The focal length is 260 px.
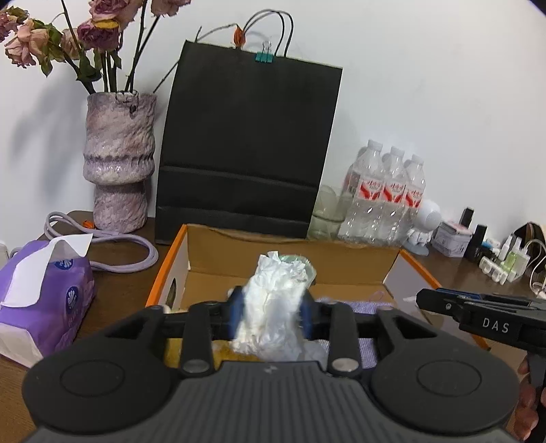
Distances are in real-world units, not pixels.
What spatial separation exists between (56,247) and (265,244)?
24.3 centimetres

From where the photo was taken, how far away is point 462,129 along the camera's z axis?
19.84 inches

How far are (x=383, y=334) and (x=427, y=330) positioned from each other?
0.02m

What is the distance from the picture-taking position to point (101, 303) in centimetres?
24.1

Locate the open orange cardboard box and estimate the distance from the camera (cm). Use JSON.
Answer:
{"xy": [414, 269], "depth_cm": 32.4}

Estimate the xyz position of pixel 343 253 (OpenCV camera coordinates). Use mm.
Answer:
(101, 34, 349)

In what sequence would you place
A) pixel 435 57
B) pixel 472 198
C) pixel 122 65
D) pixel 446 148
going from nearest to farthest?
pixel 122 65
pixel 435 57
pixel 446 148
pixel 472 198

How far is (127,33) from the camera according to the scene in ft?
1.06

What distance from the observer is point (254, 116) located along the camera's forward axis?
347mm

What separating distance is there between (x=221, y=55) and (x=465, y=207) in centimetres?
75.4

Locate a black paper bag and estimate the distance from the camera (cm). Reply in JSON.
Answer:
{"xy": [246, 153], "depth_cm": 36.5}

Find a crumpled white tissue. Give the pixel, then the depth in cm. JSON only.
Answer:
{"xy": [273, 306], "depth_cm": 12.7}

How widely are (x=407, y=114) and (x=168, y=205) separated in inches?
20.83

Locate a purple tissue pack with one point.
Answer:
(44, 296)

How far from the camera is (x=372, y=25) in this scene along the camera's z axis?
37.9 centimetres

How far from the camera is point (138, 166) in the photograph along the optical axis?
353 millimetres

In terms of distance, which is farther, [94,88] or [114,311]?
[94,88]

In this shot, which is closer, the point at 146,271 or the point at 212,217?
the point at 146,271

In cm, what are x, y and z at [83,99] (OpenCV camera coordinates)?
(-38.1, -26.4, 36.2)

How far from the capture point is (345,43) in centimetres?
39.6

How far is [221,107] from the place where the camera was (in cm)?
33.4
